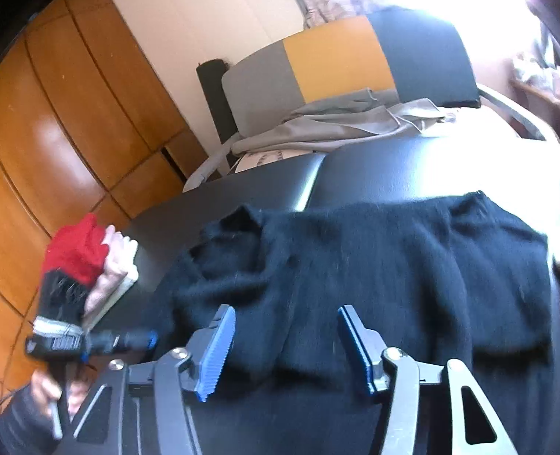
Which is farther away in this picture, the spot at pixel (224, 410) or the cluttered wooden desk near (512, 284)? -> I can't answer that: there isn't a cluttered wooden desk in the photo.
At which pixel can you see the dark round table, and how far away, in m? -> There isn't a dark round table in this view.
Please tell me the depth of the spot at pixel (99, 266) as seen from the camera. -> The z-distance from the camera to the spot at pixel (99, 266) is 0.330m.
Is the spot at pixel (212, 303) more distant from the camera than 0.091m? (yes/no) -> yes
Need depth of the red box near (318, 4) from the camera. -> I can't spot any red box.
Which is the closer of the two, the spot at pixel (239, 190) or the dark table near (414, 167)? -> Checking the spot at pixel (239, 190) against the dark table near (414, 167), the one with less depth is the dark table near (414, 167).
